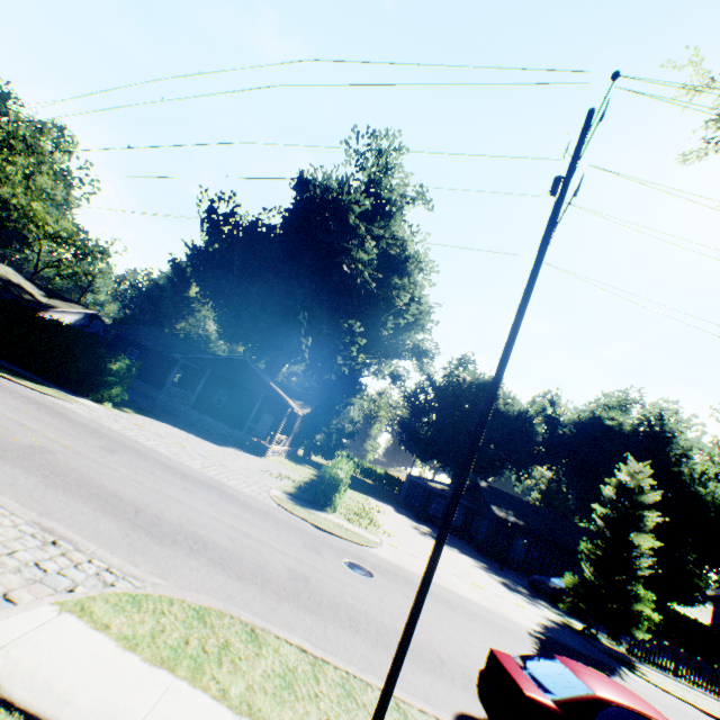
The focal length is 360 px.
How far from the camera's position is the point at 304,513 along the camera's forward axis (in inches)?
628

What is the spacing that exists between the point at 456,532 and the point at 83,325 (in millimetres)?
46623

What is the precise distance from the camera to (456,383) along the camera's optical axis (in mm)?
64438

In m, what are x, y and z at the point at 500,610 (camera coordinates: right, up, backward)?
(5.75, -10.28, -14.79)

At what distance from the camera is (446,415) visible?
192ft

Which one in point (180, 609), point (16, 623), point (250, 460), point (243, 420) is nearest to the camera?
point (16, 623)

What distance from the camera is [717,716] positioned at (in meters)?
13.5

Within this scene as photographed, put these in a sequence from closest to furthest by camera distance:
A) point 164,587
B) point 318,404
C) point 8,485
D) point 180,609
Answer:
point 180,609, point 164,587, point 8,485, point 318,404

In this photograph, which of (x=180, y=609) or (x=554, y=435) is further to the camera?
(x=554, y=435)

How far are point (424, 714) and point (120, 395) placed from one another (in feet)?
70.1

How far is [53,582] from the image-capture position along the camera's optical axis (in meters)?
5.25

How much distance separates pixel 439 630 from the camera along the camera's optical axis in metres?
9.98

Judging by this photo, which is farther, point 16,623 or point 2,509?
point 2,509

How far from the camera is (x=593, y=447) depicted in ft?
133

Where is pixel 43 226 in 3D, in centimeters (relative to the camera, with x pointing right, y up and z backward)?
(-5124, 2157, -5825)

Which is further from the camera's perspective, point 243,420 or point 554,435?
point 554,435

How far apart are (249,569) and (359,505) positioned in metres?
18.9

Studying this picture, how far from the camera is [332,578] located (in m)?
10.2

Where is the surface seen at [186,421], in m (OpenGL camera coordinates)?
(-13.99, -4.93, -28.97)

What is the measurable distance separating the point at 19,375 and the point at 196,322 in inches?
1937

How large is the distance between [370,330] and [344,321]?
391 inches

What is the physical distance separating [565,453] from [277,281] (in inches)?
1483

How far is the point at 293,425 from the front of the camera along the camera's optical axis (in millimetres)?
33812
